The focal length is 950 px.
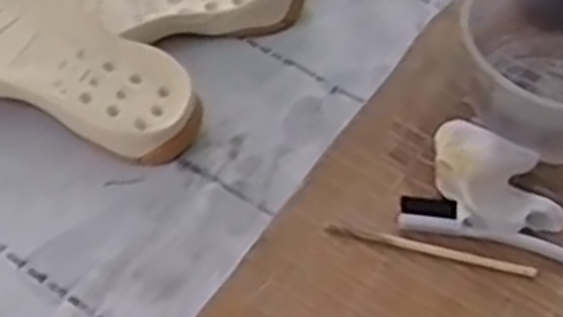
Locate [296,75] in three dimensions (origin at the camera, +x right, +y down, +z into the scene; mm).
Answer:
(11, -63, 721)

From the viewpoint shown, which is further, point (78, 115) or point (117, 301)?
point (78, 115)

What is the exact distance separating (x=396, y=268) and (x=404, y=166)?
0.079 metres

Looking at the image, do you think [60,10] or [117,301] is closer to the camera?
[117,301]

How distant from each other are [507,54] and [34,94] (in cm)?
33.2

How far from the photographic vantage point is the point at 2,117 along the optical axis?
68.5cm

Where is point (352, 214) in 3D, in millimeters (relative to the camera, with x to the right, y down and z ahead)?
(44, 35, 591)

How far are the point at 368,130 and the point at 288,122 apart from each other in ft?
0.249

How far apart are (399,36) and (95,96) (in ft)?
0.784

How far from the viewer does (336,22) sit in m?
0.757

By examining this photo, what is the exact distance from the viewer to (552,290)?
55.9 centimetres

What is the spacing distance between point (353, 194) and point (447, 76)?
0.132m

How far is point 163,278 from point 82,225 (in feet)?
0.226

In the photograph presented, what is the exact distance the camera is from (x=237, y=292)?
56.0cm

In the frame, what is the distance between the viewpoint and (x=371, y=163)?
2.028ft

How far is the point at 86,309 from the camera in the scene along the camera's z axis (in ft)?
1.946

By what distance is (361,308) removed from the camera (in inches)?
21.83

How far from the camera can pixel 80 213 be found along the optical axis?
634 mm

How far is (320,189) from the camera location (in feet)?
1.976

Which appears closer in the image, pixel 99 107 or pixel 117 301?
pixel 117 301

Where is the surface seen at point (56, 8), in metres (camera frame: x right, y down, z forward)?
(-0.167, -0.112, 0.712)
